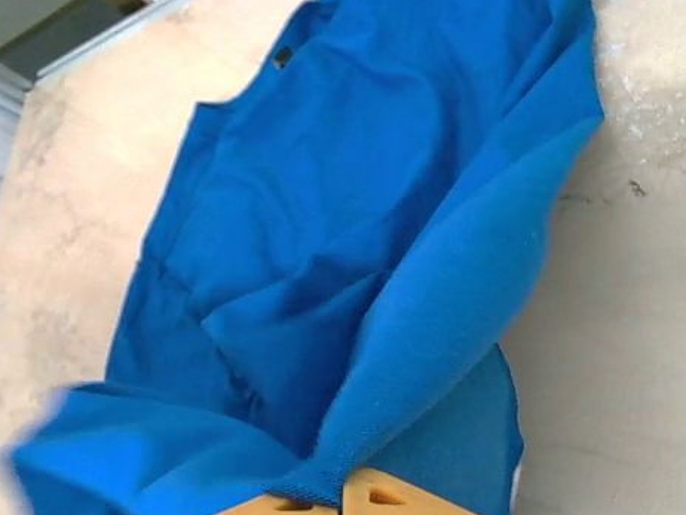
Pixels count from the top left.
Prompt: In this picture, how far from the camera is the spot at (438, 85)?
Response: About 0.390 m.

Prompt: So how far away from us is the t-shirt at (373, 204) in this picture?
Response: Around 0.390 m.

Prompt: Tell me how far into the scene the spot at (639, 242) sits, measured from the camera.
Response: About 0.304 m from the camera.

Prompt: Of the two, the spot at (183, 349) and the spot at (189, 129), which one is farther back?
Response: The spot at (189, 129) is more distant.

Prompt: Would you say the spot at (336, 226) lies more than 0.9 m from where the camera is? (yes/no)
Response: no

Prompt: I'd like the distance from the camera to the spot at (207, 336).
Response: It's roughly 0.435 m from the lens.

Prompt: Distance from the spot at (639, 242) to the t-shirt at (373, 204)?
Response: Roughly 0.161 m in a straight line.

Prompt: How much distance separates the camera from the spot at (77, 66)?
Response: I'd say 0.760 m.

